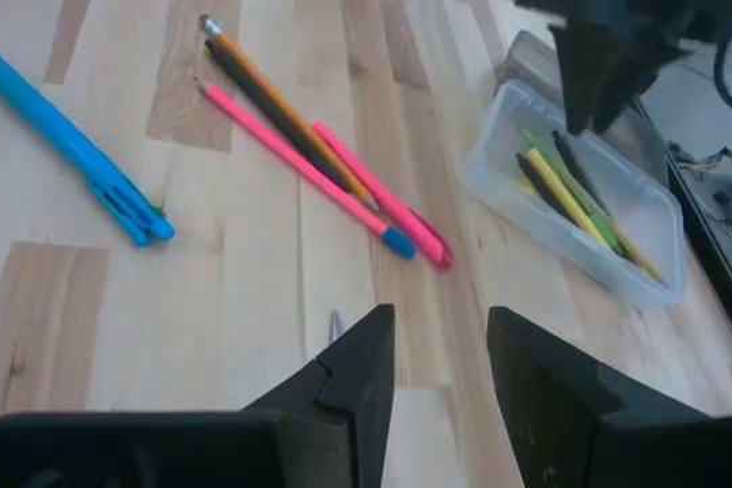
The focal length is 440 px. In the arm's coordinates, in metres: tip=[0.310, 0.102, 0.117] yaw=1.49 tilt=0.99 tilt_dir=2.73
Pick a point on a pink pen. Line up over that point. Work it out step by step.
Pink pen: at (379, 189)
Where the gripper would land: (296, 417)
Offset right in the image ~ 0.037 m
Offset up in the image ~ 0.151 m
Image right, in the arm's axes = (cos(yaw), sin(yaw)) = (cos(1.49), sin(1.49)) = (0.081, 0.997)
Image up, in the arm's axes = (-sin(yaw), cos(yaw)) = (-0.997, 0.081)
Move = offset right * image right + offset up * image up = 0.037 * (0.081, 0.997) + 0.151 * (-0.997, 0.081) = (-0.148, 0.049) m
Target = tip + move = (0.310, 0.102) + (-0.148, 0.049) = (0.162, 0.151) m
Distance to move = sqrt((-0.148)**2 + 0.049**2) = 0.156 m
Lined up already (within 0.02 m)? 0.156 >= 0.02, so no
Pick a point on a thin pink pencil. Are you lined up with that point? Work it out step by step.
Thin pink pencil: at (272, 135)
Where the gripper would land: (296, 417)
Offset right in the image ~ -0.039 m
Offset up in the image ~ 0.169 m
Image right, in the arm's axes = (cos(yaw), sin(yaw)) = (cos(1.49), sin(1.49)) = (0.081, 0.997)
Image up, in the arm's axes = (-sin(yaw), cos(yaw)) = (-0.997, 0.081)
Move = offset right * image right + offset up * image up = -0.039 * (0.081, 0.997) + 0.169 * (-0.997, 0.081) = (-0.172, -0.025) m
Target = tip + move = (0.310, 0.102) + (-0.172, -0.025) = (0.138, 0.077) m
Distance to move = sqrt((-0.172)**2 + (-0.025)**2) = 0.174 m
Lined up (within 0.02 m)? 0.174 >= 0.02, so no
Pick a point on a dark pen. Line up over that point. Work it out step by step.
Dark pen: at (264, 102)
Where the gripper would land: (296, 417)
Offset right in the image ~ -0.049 m
Offset up in the image ~ 0.197 m
Image right, in the arm's axes = (cos(yaw), sin(yaw)) = (cos(1.49), sin(1.49)) = (0.081, 0.997)
Image up, in the arm's axes = (-sin(yaw), cos(yaw)) = (-0.997, 0.081)
Move = offset right * image right + offset up * image up = -0.049 * (0.081, 0.997) + 0.197 * (-0.997, 0.081) = (-0.200, -0.033) m
Target = tip + move = (0.310, 0.102) + (-0.200, -0.033) = (0.110, 0.069) m
Distance to move = sqrt((-0.200)**2 + (-0.033)**2) = 0.203 m
Lined up already (within 0.02 m)? 0.203 >= 0.02, so no
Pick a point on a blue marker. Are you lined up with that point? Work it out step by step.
Blue marker: at (67, 128)
Where the gripper would land: (296, 417)
Offset right in the image ~ -0.136 m
Offset up in the image ~ 0.124 m
Image right, in the arm's axes = (cos(yaw), sin(yaw)) = (cos(1.49), sin(1.49)) = (0.081, 0.997)
Image up, in the arm's axes = (-sin(yaw), cos(yaw)) = (-0.997, 0.081)
Move = offset right * image right + offset up * image up = -0.136 * (0.081, 0.997) + 0.124 * (-0.997, 0.081) = (-0.135, -0.126) m
Target = tip + move = (0.310, 0.102) + (-0.135, -0.126) = (0.175, -0.024) m
Distance to move = sqrt((-0.135)**2 + (-0.126)**2) = 0.185 m
Lined up (within 0.02 m)? 0.185 >= 0.02, so no
